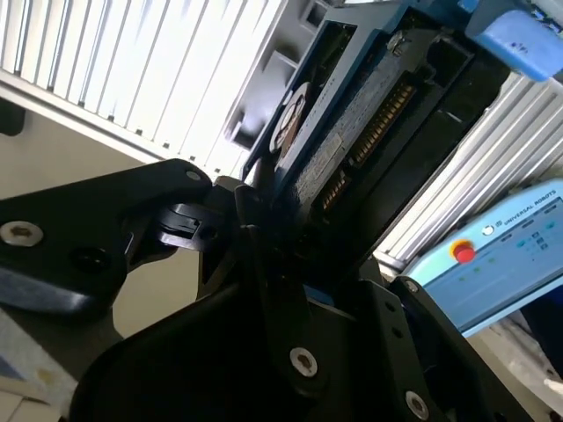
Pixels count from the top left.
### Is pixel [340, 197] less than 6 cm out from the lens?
No.

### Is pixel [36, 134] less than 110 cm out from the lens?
No.

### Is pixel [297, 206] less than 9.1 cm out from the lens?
No.

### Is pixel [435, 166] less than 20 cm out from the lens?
Yes.

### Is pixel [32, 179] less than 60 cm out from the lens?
No.

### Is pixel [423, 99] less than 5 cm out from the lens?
No.

